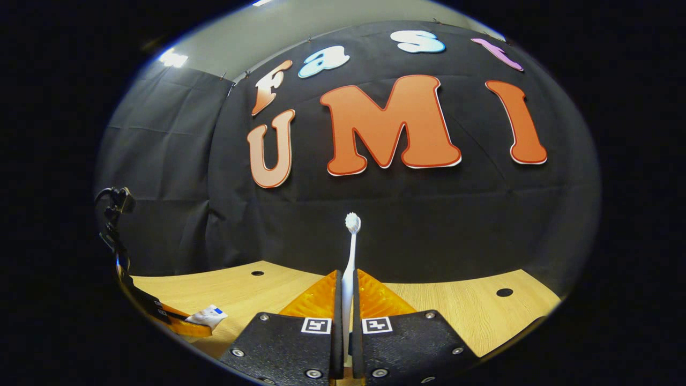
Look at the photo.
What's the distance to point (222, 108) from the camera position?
Roughly 74.9 centimeters.
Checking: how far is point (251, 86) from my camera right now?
Depth: 69.5 centimeters.
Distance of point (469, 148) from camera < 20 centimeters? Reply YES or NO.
NO
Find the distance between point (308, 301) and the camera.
I'd estimate 8.8 centimeters.
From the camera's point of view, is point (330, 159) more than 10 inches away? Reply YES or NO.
YES
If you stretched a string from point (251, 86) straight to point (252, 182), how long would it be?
I'd say 67.8 centimeters.
